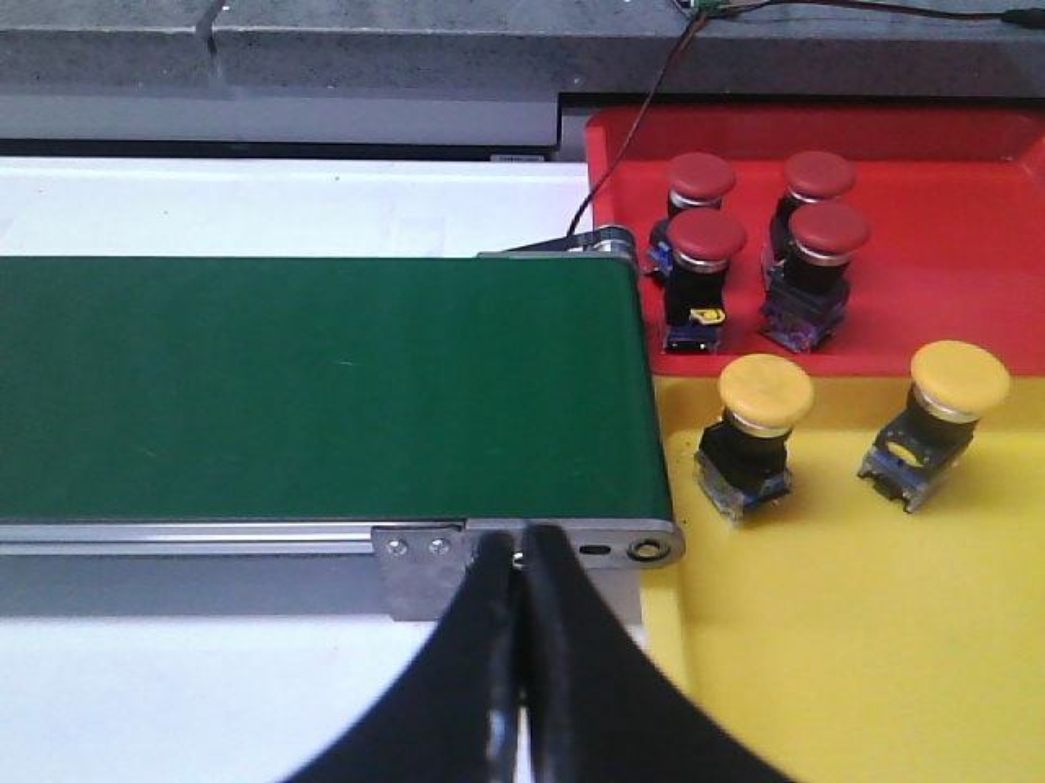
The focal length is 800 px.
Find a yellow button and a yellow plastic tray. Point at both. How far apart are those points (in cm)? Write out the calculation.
Yellow button: at (768, 390), depth ≈ 32.3 cm
Yellow plastic tray: at (861, 637), depth ≈ 33.2 cm
Difference in the image plane ≈ 10.9 cm
Depth difference = 33.2 - 32.3 = 0.9 cm
Distance = √(difference in the image plane² + depth difference²) = √(10.9² + 0.9²) = 10.9 cm
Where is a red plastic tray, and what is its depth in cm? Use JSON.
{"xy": [949, 191], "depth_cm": 54.8}
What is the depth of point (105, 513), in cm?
29.4
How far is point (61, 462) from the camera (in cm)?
30.9
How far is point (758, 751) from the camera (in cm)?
30.3
